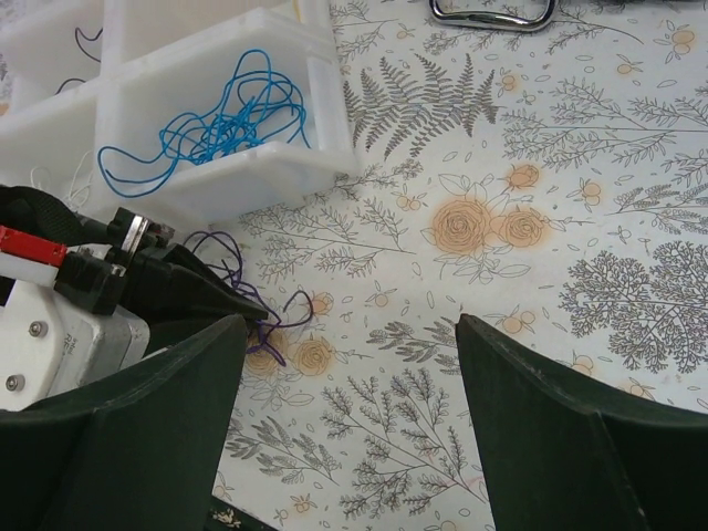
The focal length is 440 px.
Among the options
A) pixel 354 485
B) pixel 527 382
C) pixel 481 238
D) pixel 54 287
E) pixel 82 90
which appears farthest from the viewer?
pixel 82 90

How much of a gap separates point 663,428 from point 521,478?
51 millimetres

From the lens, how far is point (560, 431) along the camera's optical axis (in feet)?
0.249

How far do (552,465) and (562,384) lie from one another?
16 millimetres

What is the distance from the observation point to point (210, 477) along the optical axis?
0.115m

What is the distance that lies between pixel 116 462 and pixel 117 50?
39.5 centimetres

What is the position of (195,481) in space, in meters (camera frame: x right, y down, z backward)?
(-0.038, 0.051, -0.104)

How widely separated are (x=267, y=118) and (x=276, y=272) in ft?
0.474

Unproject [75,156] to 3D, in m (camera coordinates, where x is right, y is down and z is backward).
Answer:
(-0.265, -0.108, -0.409)

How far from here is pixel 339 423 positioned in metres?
0.295

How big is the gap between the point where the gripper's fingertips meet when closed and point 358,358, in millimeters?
160

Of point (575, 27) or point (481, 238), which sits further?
point (575, 27)

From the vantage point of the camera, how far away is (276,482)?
0.970ft

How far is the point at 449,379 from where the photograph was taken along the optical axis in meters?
0.281

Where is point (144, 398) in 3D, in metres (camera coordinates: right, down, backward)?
(-0.039, 0.024, -0.079)

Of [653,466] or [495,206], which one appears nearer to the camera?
[653,466]

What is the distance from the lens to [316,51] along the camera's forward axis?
34.1cm

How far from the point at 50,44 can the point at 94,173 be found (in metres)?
0.221

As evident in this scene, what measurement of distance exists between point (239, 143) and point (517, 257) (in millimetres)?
245

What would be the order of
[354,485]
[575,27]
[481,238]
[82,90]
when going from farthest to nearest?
[82,90], [575,27], [481,238], [354,485]

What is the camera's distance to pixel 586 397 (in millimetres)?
78

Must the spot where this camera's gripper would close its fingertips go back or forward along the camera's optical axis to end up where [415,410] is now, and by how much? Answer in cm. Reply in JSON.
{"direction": "forward", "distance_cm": 13.3}

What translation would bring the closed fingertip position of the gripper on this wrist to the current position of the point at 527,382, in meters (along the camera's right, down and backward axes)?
(0.037, 0.004, 0.059)

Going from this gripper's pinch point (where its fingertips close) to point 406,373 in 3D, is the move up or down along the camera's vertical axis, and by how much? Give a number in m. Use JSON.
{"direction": "down", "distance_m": 0.050}

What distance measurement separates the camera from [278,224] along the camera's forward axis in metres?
0.356

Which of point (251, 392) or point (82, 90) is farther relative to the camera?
point (82, 90)

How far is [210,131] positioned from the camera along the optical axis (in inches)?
14.55
